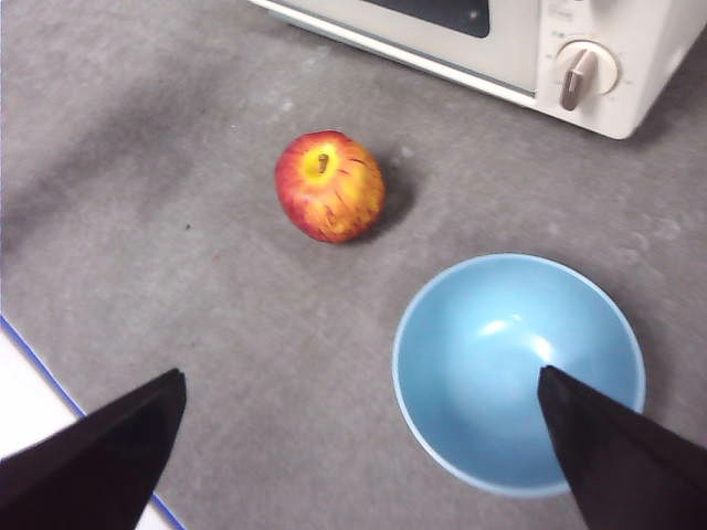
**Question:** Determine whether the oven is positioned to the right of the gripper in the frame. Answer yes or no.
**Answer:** Yes

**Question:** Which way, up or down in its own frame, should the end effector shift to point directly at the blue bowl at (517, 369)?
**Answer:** Down

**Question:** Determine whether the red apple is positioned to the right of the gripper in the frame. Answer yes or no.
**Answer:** No

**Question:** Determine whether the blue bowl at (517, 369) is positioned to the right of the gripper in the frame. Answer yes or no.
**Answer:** Yes

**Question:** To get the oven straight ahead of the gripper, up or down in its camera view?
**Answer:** Up

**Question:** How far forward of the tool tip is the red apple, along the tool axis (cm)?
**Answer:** 21.1 centimeters

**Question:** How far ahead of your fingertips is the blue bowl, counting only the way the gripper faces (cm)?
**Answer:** 15.2 centimeters

